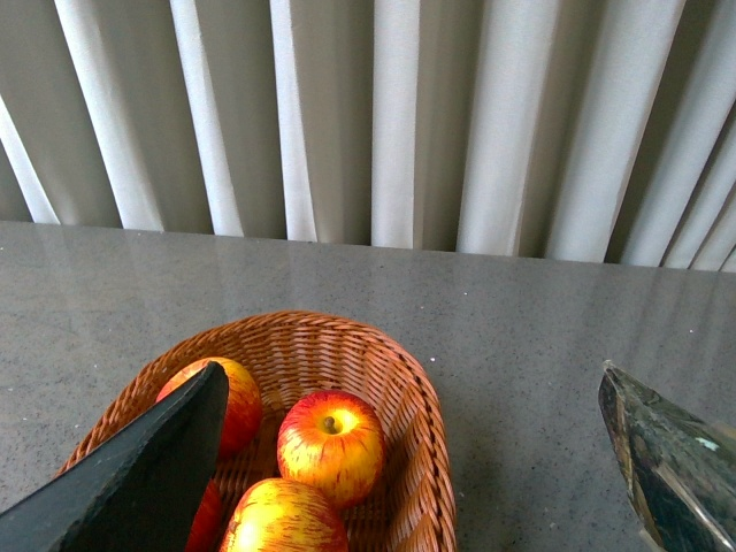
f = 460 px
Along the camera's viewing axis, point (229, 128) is 60.8 centimeters out.
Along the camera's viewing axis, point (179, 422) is 7.9 centimeters out.
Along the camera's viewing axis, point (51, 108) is 64.2 centimeters out.
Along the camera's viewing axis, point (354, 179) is 65.4 centimeters out.
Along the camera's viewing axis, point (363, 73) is 57.9 centimeters out.
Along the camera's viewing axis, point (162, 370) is 36.2 centimeters out.
